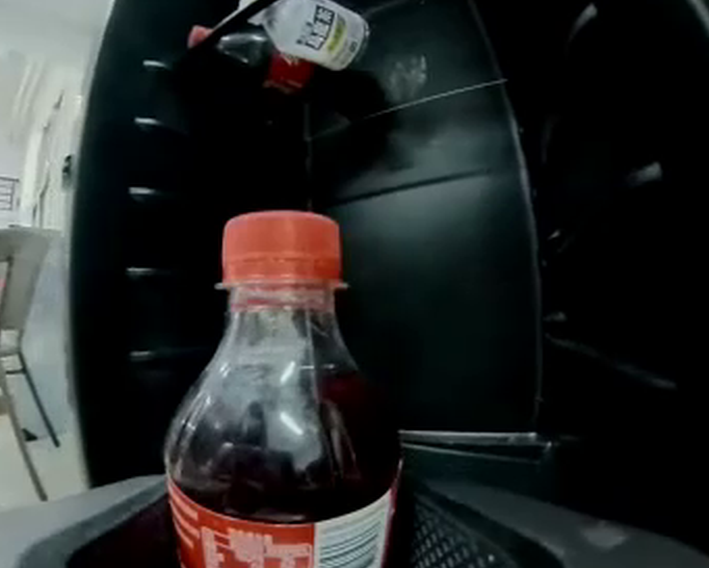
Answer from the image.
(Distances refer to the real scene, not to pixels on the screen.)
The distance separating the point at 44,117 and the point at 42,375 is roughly 894.5 cm.
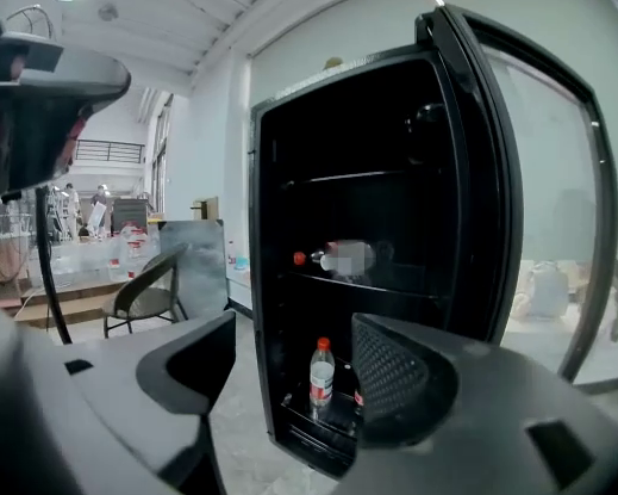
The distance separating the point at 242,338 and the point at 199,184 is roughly 169.8 cm.
